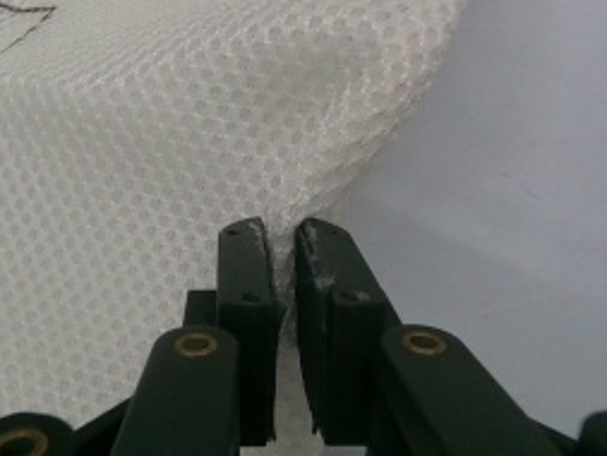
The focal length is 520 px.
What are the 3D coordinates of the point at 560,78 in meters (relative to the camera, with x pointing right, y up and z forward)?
(0.070, 0.041, 0.152)

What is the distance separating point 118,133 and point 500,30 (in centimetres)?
11.5

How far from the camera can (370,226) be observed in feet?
0.454

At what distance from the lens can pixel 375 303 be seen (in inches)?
2.91

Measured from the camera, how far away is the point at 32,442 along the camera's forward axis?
0.179 feet

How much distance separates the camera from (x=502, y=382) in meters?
0.120

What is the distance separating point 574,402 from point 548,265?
1.24 inches

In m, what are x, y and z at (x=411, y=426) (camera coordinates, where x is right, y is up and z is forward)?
(0.012, -0.023, 0.061)

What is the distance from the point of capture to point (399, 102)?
0.353ft

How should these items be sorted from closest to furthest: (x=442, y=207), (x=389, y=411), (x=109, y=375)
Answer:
(x=389, y=411)
(x=109, y=375)
(x=442, y=207)

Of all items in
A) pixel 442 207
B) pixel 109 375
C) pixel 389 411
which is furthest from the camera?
pixel 442 207

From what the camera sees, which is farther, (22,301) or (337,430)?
(22,301)

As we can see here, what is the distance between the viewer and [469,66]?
15.6 cm

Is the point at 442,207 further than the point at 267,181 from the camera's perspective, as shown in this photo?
Yes

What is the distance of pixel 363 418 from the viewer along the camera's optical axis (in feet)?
0.250

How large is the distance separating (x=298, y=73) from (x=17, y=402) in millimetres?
89

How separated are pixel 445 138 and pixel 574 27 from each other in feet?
0.167

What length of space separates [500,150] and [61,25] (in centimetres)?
13.7

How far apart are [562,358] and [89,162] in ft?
0.376

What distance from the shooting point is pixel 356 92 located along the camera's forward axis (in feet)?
0.347

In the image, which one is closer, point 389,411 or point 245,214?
point 389,411

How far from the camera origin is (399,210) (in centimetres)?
14.0

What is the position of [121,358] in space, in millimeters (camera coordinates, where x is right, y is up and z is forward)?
(-37, -26, 101)
